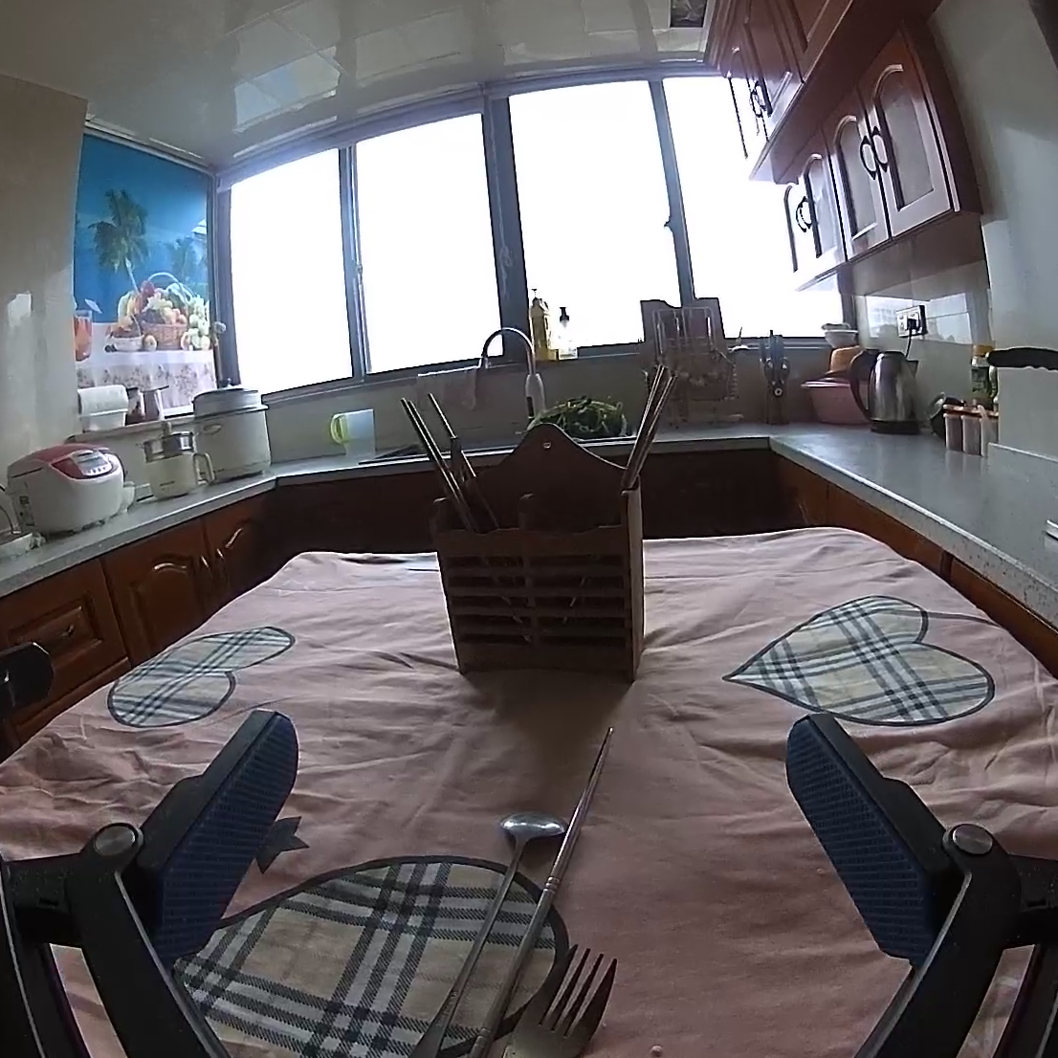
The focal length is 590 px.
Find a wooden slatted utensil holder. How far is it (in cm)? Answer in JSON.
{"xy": [549, 588], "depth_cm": 42.2}
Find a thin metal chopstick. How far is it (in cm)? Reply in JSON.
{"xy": [581, 813], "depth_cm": 27.8}
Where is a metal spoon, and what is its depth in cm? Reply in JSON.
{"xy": [527, 834], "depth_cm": 26.5}
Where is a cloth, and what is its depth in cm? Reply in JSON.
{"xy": [751, 981], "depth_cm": 16.5}
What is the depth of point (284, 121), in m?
1.891
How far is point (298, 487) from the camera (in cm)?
165.5
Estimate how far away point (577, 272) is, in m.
2.088
